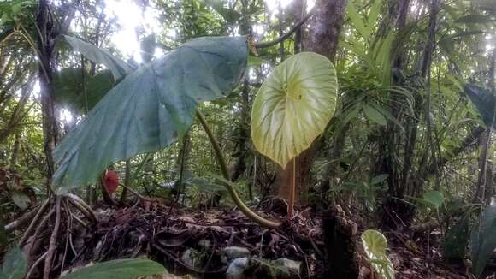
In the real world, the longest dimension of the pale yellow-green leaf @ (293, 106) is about twenty-six centimetres.
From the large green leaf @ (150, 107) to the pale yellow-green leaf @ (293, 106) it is thirty-six centimetres.
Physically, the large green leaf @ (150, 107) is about forty-seven centimetres in length.
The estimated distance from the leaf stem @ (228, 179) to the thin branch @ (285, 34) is sixty-five centimetres.
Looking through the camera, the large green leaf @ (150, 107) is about ninety-six centimetres away.
